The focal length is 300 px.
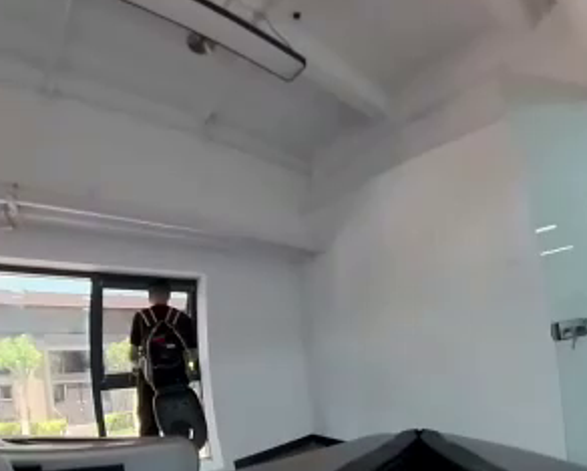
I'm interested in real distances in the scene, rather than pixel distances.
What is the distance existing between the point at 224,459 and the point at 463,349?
2.282 meters

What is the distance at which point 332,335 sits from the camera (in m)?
2.848

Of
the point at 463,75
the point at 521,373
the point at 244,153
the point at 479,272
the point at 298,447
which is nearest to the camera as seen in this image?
the point at 521,373

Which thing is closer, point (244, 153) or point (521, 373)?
point (521, 373)

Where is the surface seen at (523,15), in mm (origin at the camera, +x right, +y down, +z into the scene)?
(1606, -1892, 1719)

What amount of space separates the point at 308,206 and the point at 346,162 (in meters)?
0.667

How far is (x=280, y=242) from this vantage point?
3.006 metres

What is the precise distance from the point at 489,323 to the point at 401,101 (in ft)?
7.116

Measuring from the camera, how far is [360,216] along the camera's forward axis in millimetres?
2770

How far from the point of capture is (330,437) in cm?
269.8

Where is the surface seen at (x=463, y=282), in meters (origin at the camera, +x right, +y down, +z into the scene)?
(1.132, 0.311, 1.817)

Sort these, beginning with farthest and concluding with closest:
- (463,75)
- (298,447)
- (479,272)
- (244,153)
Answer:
(244,153) > (298,447) > (463,75) > (479,272)

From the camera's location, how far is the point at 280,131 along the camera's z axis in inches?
132.96

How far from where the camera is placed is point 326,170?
344.3 cm

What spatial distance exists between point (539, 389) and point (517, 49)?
260.6cm

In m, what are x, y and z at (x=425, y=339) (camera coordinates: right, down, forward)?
(0.930, 0.768, 1.998)

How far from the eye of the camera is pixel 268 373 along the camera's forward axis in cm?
288.6

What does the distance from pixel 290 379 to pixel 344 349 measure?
0.716 meters

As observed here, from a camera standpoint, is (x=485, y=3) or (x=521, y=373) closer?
(x=521, y=373)

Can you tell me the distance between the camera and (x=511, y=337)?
4.794ft

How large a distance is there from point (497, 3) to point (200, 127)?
9.239 ft

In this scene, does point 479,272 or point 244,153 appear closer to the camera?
point 479,272

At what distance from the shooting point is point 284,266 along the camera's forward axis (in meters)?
3.349
